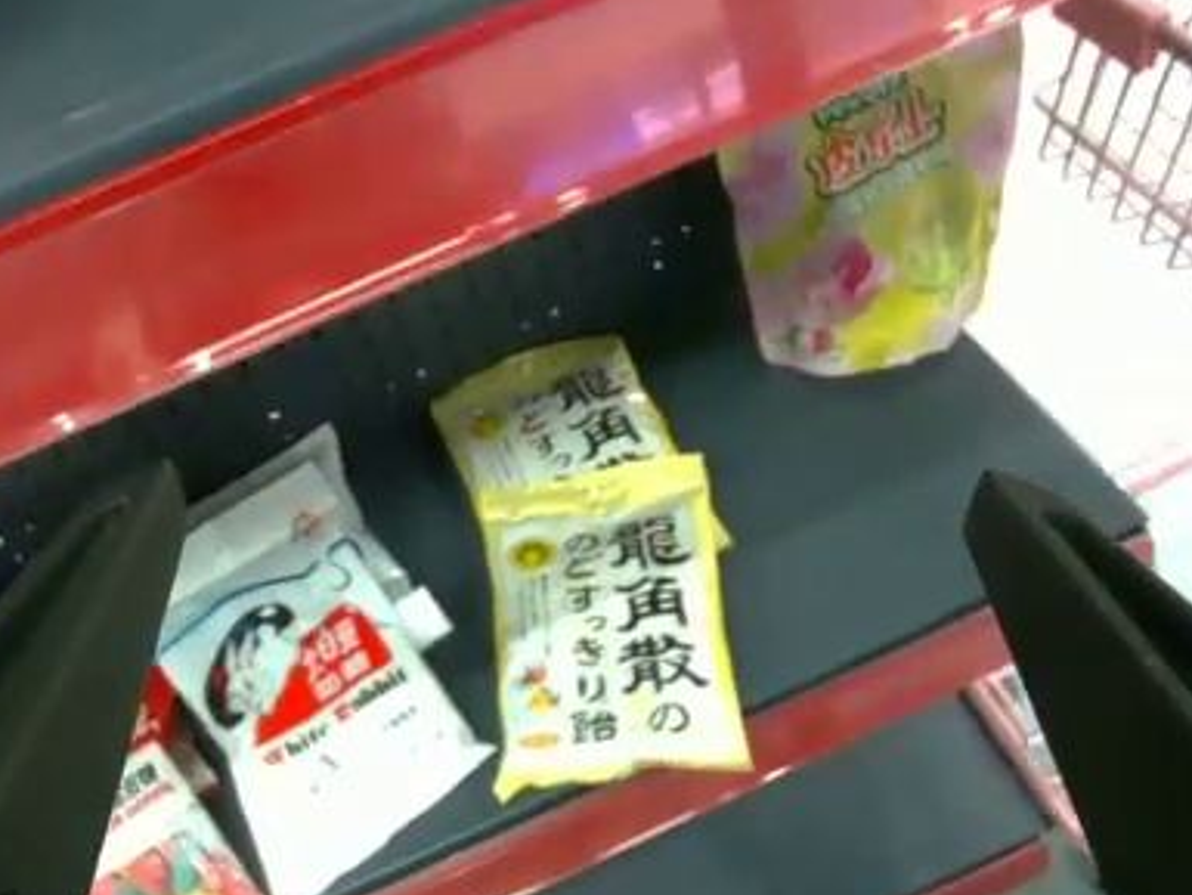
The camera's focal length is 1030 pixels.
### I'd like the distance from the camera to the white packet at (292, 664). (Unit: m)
0.569

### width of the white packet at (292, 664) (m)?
0.121

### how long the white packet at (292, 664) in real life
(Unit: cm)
17.6

